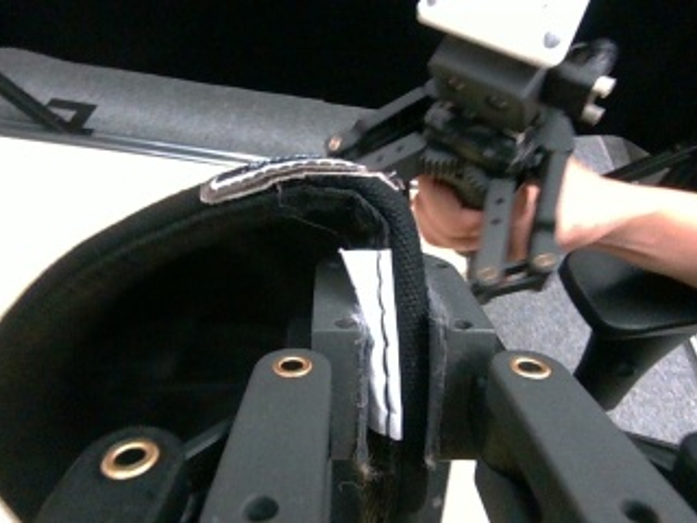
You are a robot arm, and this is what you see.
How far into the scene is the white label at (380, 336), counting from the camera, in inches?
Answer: about 3.4 inches
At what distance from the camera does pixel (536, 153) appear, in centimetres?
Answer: about 21.0 centimetres
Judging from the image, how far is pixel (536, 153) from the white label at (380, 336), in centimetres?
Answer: about 15.9 centimetres
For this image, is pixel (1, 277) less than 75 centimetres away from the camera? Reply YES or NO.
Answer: YES
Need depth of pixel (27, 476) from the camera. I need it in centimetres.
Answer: about 10.2 centimetres
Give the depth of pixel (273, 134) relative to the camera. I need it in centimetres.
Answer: about 150.9 centimetres
